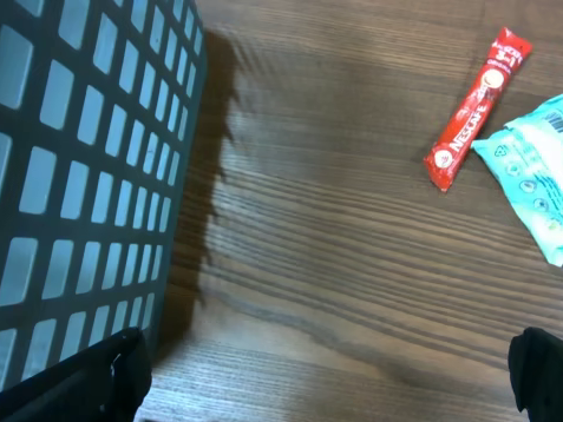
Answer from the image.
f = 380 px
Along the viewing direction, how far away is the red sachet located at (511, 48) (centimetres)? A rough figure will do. Roughly 33 cm.
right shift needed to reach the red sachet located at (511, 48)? Yes.
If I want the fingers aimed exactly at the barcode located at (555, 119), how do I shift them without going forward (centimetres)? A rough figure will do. 17 cm right, 1 cm up.
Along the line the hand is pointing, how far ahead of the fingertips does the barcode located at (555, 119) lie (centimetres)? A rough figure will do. Roughly 23 cm.
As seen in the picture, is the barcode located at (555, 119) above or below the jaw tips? Above.
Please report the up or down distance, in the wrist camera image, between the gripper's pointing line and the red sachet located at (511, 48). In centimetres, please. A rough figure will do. 5 cm up.
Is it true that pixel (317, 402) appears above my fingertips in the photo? No.
